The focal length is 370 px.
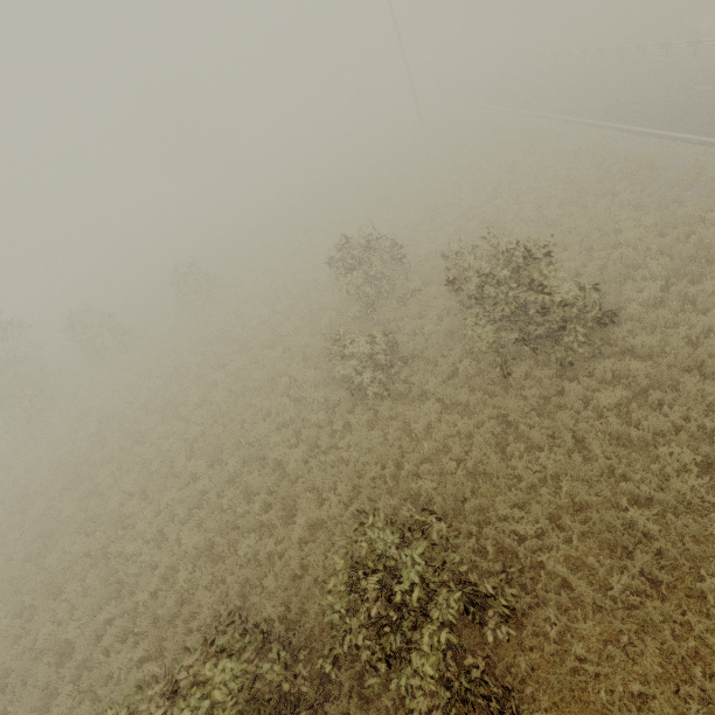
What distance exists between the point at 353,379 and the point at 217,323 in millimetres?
11836

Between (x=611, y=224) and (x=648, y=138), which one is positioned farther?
(x=648, y=138)

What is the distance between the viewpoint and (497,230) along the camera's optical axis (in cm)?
1596

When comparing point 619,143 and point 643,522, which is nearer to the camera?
point 643,522

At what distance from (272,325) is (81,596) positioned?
11270 mm

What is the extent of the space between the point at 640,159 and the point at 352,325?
13.3 metres

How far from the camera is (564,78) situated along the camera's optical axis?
89.5ft

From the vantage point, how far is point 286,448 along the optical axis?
1106 cm

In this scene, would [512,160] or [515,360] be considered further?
[512,160]

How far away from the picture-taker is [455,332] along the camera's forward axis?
12.5 meters

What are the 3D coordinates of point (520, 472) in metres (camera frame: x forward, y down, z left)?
(7.94, 2.44, -3.46)

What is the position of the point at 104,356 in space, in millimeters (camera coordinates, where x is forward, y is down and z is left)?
(23075, -40, 15590)

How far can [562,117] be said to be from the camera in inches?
873

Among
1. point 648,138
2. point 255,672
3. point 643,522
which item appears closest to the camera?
point 255,672

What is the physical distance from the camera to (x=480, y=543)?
7.43 meters

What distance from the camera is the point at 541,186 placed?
668 inches

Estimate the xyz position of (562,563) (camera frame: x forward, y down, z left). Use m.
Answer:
(6.85, 3.78, -3.76)

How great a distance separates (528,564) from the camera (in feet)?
22.7

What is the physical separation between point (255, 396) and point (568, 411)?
1031 cm

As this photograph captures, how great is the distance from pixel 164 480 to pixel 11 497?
29.1 ft

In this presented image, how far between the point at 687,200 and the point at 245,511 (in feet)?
56.4

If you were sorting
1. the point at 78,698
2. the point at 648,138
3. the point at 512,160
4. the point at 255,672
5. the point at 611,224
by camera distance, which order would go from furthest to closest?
the point at 512,160 → the point at 648,138 → the point at 611,224 → the point at 78,698 → the point at 255,672
